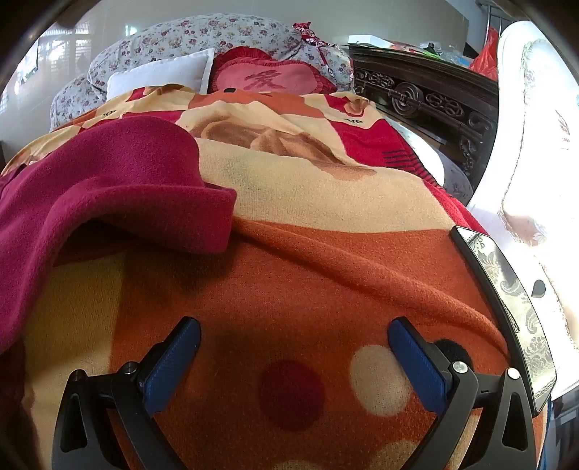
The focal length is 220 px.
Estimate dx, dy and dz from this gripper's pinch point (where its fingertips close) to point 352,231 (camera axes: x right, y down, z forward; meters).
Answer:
(0.039, -0.053, 0.009)

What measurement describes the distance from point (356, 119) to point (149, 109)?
0.401 m

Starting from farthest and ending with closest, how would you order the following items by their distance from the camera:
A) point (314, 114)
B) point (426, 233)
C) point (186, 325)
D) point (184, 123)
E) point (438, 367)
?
point (314, 114), point (184, 123), point (426, 233), point (186, 325), point (438, 367)

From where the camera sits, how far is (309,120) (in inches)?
12.17

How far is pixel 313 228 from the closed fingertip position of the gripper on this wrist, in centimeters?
5.6

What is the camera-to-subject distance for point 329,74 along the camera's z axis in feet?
2.159

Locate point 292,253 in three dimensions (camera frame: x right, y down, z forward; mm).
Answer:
(1, -2, 121)

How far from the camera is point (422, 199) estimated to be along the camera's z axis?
172 mm

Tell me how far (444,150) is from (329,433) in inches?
38.61

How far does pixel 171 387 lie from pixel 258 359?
4.0 centimetres

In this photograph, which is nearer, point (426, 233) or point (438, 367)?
point (438, 367)

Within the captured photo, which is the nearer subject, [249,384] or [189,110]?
[249,384]

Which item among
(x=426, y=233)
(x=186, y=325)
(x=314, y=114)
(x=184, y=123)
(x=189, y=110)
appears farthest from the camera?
(x=314, y=114)

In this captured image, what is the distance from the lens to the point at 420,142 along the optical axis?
47.4 centimetres

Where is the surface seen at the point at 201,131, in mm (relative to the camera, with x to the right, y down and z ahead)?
(-107, -151, 224)

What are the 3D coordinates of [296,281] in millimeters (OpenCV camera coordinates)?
(3, 13, 115)

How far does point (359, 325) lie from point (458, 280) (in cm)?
8.3

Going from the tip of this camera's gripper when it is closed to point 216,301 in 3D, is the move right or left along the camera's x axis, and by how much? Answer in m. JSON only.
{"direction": "left", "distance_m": 0.037}

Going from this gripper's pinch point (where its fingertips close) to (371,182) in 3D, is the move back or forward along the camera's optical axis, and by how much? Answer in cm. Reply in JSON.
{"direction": "forward", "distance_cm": 4.6}

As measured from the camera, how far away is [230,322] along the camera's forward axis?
9.9 centimetres

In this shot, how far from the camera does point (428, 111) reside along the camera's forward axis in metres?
0.583

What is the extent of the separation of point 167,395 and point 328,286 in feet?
0.301

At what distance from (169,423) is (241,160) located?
169 mm

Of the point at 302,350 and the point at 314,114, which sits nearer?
the point at 302,350

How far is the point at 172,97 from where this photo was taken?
0.324 meters

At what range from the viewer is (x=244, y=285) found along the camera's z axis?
0.360 ft

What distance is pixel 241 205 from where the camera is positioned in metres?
0.133
